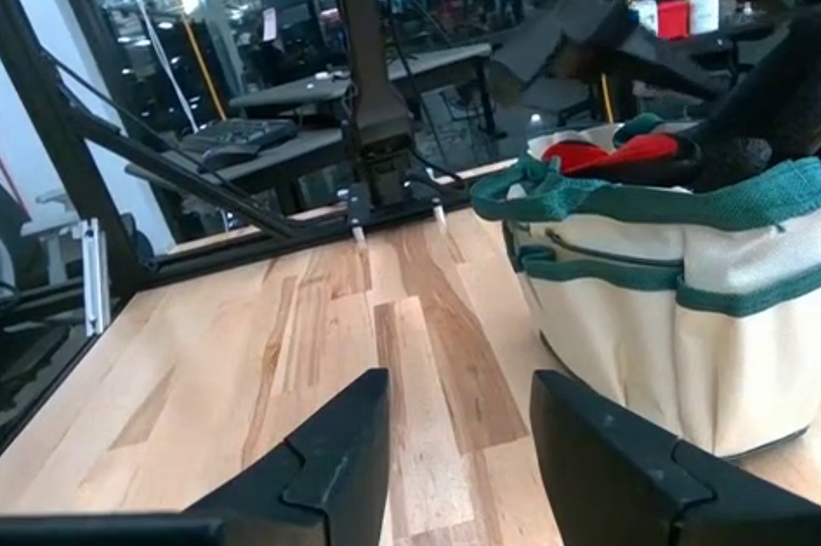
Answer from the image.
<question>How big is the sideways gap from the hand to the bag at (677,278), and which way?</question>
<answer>Looks like 10.3 centimeters to the right.</answer>
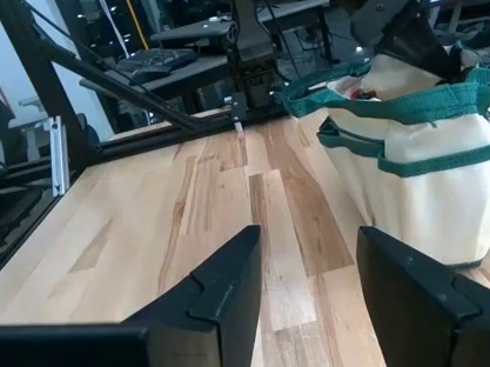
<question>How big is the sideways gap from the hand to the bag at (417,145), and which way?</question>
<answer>Looks like 7.5 centimeters to the right.</answer>
